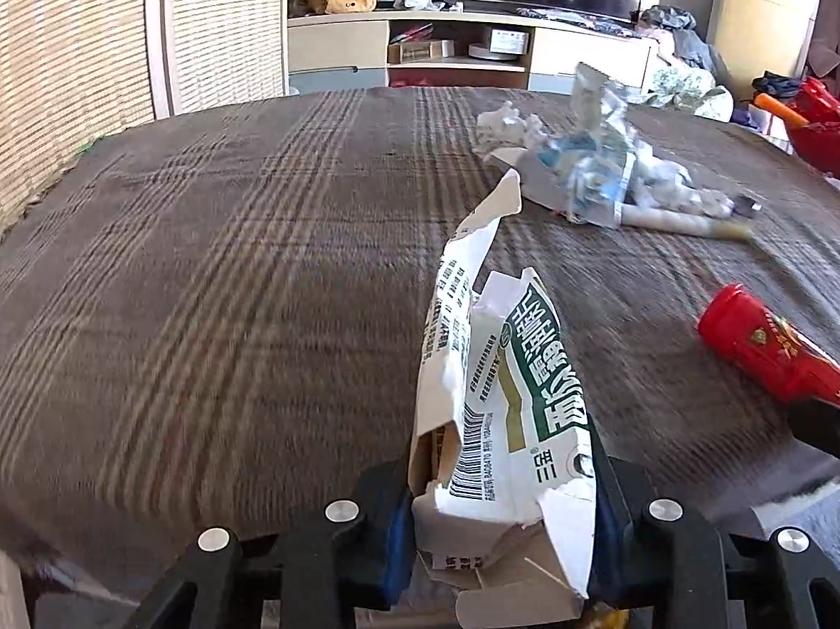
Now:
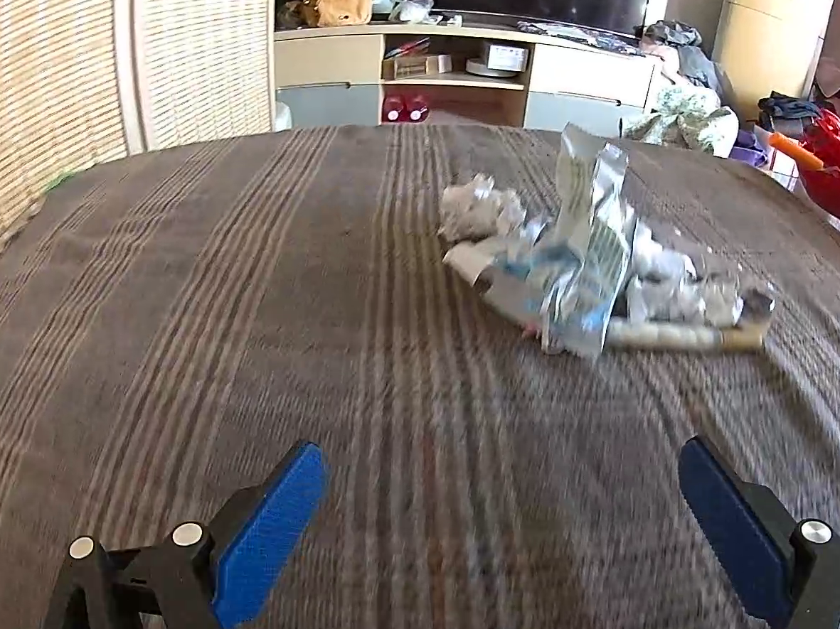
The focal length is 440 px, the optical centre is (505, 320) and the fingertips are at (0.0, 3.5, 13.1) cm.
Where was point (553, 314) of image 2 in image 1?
[576, 190]
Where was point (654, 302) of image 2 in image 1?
[657, 196]
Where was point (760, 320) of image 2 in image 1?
[748, 220]
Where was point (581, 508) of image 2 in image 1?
[614, 320]
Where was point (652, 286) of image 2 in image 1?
[655, 187]
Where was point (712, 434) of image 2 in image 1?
[715, 285]
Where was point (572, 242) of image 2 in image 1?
[590, 134]
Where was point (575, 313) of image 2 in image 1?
[594, 188]
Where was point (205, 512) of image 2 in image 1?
[286, 329]
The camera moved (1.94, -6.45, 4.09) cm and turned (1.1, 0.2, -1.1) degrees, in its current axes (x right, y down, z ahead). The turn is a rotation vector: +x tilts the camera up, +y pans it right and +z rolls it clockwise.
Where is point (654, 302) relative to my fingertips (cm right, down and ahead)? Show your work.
Match in image 1: (657, 196)
Lens distortion: too large to triangulate
Depth ≈ 22.4 cm
Right of the camera ≈ 7.9 cm
Down from the camera ≈ -0.9 cm
Offset = (right, down, depth) - fingertips = (7.9, -0.9, 22.4) - (0.0, 3.5, 13.1) = (7.9, -4.4, 9.3) cm
Between the fingers? no
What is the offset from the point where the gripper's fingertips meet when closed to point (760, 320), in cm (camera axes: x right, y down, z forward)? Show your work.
Match in image 1: (748, 220)
Lens distortion: too large to triangulate
Depth ≈ 23.6 cm
Right of the camera ≈ 15.6 cm
Down from the camera ≈ 0.1 cm
Offset = (right, down, depth) - fingertips = (15.6, 0.1, 23.6) - (0.0, 3.5, 13.1) = (15.6, -3.4, 10.5) cm
Between the fingers? no
